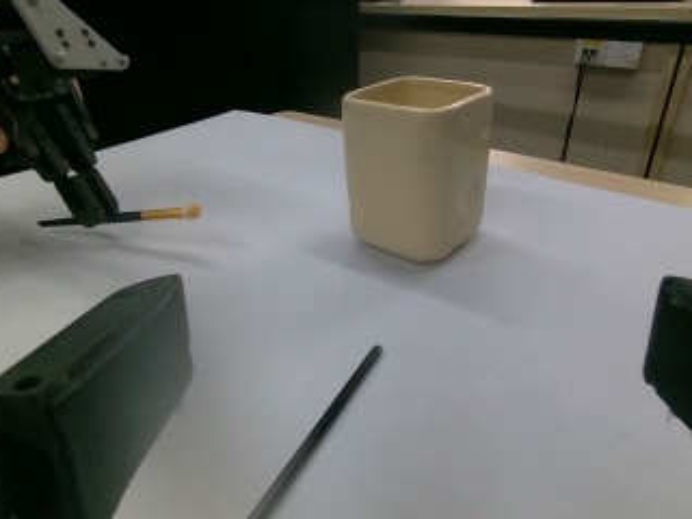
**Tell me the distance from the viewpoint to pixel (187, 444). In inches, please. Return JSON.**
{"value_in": 8.7}

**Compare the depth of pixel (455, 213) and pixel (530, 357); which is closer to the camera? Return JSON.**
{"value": "pixel (530, 357)"}

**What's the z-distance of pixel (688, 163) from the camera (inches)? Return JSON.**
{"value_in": 49.5}

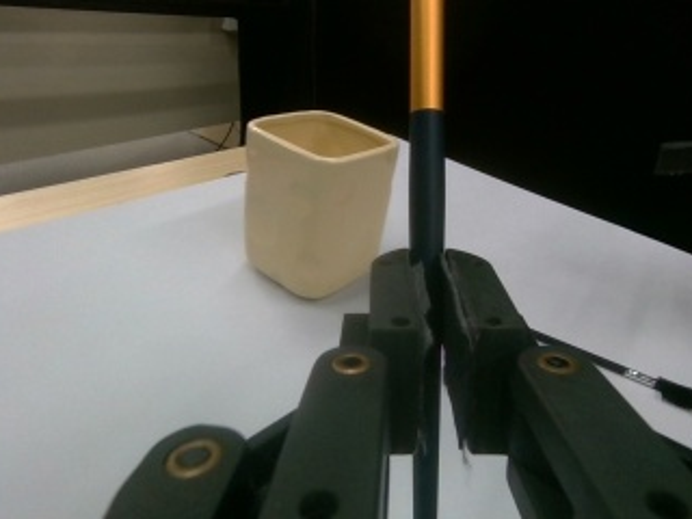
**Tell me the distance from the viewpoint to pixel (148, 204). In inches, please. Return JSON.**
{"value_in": 16.8}

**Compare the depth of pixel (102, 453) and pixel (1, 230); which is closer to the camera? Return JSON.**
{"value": "pixel (102, 453)"}

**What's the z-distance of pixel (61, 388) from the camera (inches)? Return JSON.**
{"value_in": 10.0}

